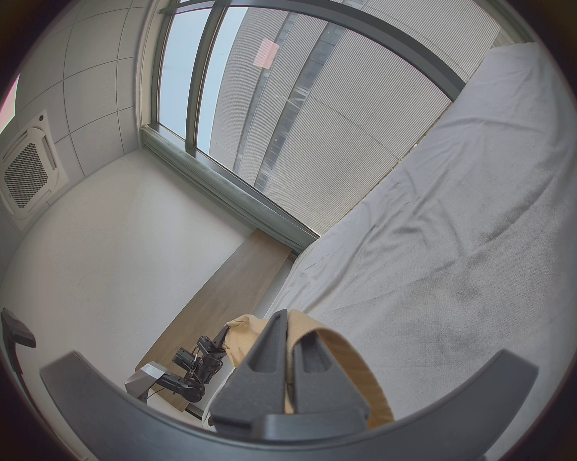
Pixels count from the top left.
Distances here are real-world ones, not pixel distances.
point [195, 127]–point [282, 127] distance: 99.0cm.
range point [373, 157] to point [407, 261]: 78.8cm.
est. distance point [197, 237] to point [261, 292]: 72.2cm.
